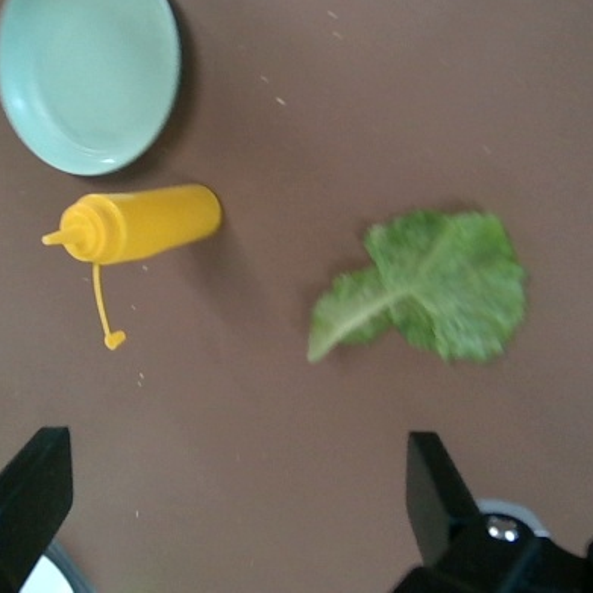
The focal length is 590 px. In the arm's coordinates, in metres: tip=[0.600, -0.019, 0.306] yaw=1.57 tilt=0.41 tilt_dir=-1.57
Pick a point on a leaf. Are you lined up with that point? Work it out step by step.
Leaf: at (446, 278)
Going straight down, the gripper lands at: (422, 268)
Error right in the image ≈ 0.017 m
Error up in the image ≈ -0.006 m
Image right, in the arm's axes = (cos(yaw), sin(yaw)) = (cos(1.57), sin(1.57)) = (0.001, 1.000)
Image up, in the arm's axes = (-sin(yaw), cos(yaw)) = (-1.000, 0.001)
Move = error right × image right + error up × image up = 0.017 × (0.001, 1.000) + (-0.006) × (-1.000, 0.001) = (0.006, 0.017) m
New position = tip + move = (0.600, -0.019) + (0.006, 0.017) = (0.606, -0.002) m
Length of the move = √(0.006² + 0.017²) = 0.018 m
Lined up (within 0.02 m)? 0.018 < 0.02, so yes
